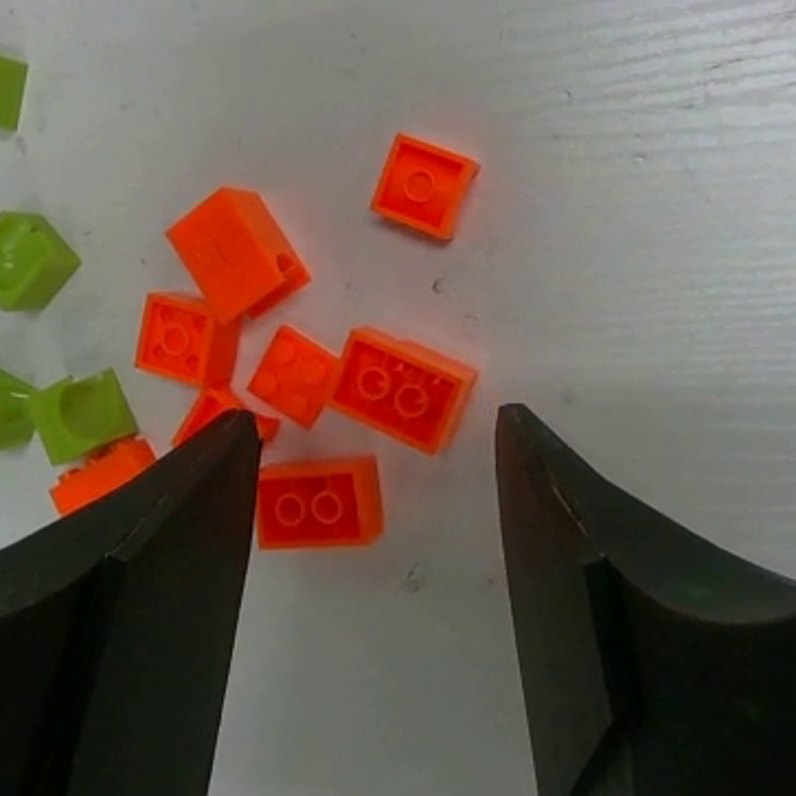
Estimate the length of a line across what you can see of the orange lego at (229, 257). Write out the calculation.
Real span: about 1.9 cm
Edge pixels: (195, 279), (277, 228)
Span in pixels = sqrt((277 - 195)^2 + (279 - 228)^2) = 97 px
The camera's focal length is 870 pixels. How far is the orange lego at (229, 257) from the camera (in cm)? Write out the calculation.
Depth = focal length * real span / span in pixels = 870 * 1.9 / 97 = 17.0 cm
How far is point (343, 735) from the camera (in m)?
0.183
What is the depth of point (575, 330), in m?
0.165
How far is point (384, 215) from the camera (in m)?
0.165
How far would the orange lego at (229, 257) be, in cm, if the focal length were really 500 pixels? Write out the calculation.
Depth = focal length * real span / span in pixels = 500 * 1.9 / 97 = 9.8 cm
